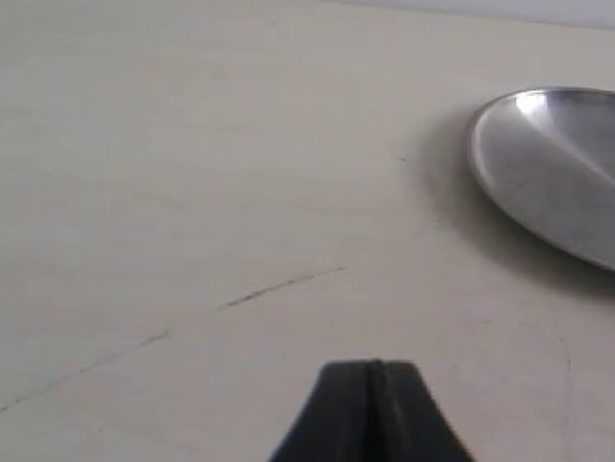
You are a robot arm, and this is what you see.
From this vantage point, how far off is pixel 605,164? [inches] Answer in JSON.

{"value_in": 19.8}

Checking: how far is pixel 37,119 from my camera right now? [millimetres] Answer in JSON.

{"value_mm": 493}

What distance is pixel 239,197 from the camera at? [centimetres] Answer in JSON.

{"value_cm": 44.7}

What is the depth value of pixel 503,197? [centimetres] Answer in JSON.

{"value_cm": 45.2}

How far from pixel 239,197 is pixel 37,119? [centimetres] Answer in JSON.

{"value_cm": 13.9}

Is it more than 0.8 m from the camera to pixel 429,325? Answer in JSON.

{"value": false}

